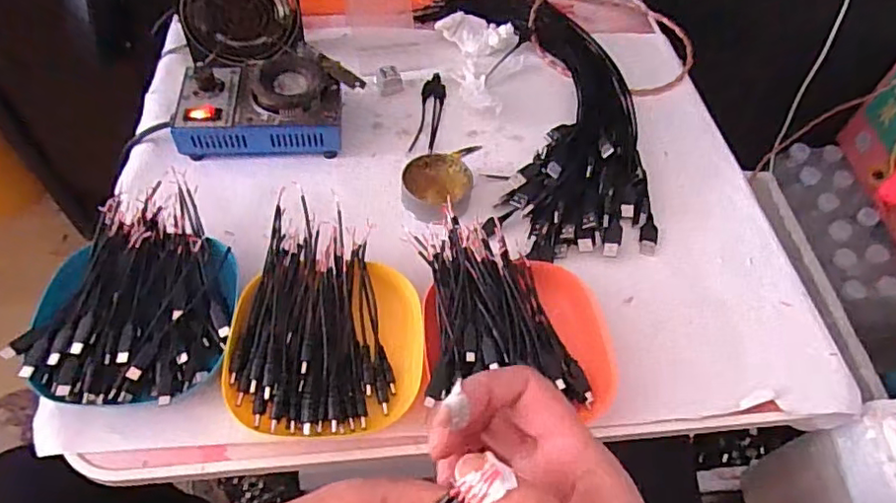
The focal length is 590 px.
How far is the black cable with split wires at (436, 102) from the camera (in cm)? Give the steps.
Endpoints: (428, 79), (411, 152)
Actual size ≈ 7.9 cm
Apparent size = √((428 - 411)² + (152 - 79)²) = 75 px
Depth = focal length × actual size / apparent size = 590 × 7.9 / 75 = 62.1 cm
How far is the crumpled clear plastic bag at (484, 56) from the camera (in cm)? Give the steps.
Endpoints: (458, 12), (495, 115)
Actual size ≈ 12.2 cm
Apparent size = √((495 - 458)² + (115 - 12)²) = 109 px
Depth = focal length × actual size / apparent size = 590 × 12.2 / 109 = 66.0 cm
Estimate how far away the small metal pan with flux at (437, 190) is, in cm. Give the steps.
Endpoints: (437, 152), (437, 222)
Actual size ≈ 6.4 cm
Apparent size = 222 - 152 = 70 px
Depth = focal length × actual size / apparent size = 590 × 6.4 / 70 = 53.9 cm
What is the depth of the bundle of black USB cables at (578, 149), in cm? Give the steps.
Endpoints: (541, 0), (588, 252)
Actual size ≈ 26.8 cm
Apparent size = √((588 - 541)² + (252 - 0)²) = 256 px
Depth = focal length × actual size / apparent size = 590 × 26.8 / 256 = 61.8 cm
